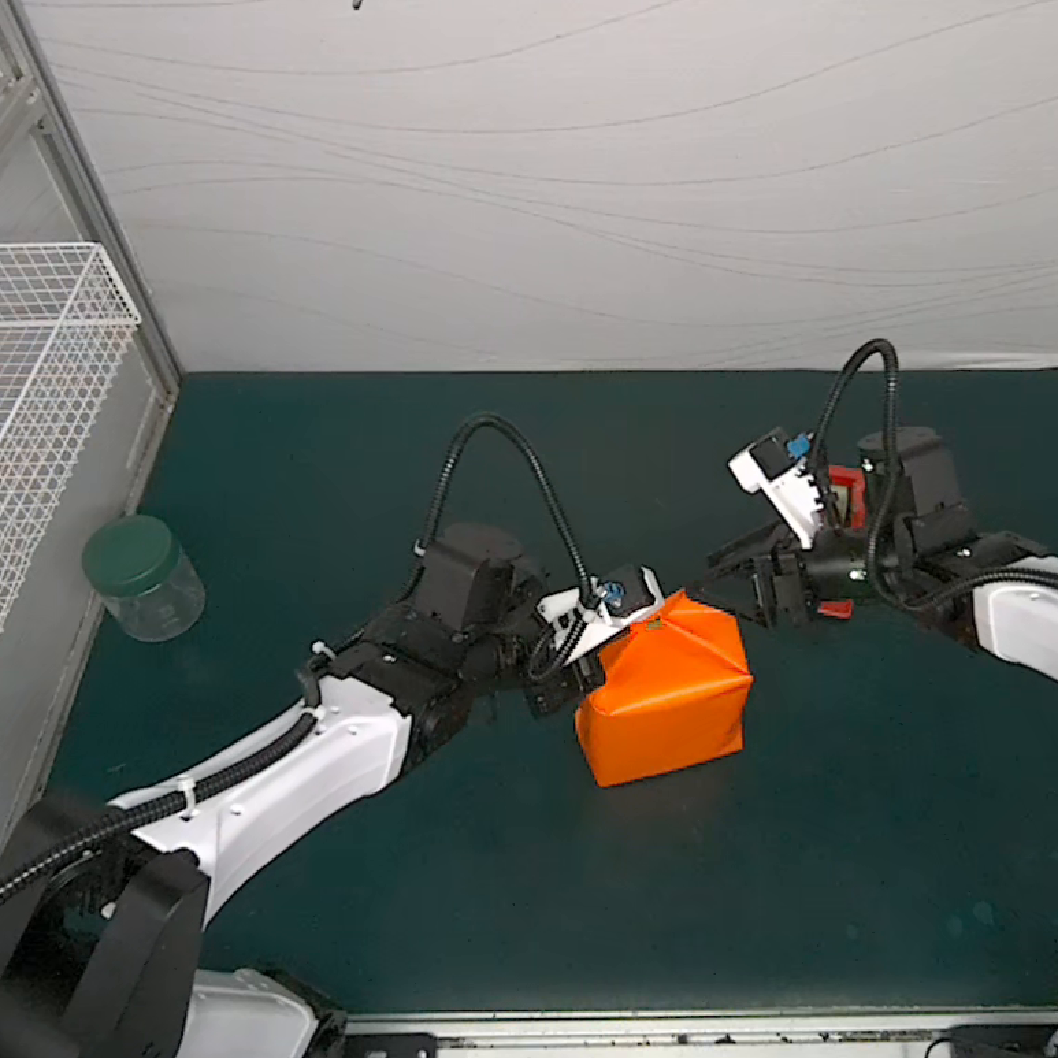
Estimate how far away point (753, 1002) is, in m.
0.796
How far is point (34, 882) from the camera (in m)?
0.425
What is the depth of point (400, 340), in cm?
122.8
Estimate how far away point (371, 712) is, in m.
0.596
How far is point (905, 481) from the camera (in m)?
0.715
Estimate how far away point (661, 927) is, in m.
0.831
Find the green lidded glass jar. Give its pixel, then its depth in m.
(155, 590), 0.940 m
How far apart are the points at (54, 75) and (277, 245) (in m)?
0.260
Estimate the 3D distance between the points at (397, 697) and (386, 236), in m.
0.649
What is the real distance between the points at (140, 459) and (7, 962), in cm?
86.5
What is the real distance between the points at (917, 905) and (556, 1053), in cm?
32.2
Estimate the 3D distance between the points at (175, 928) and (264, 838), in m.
0.086
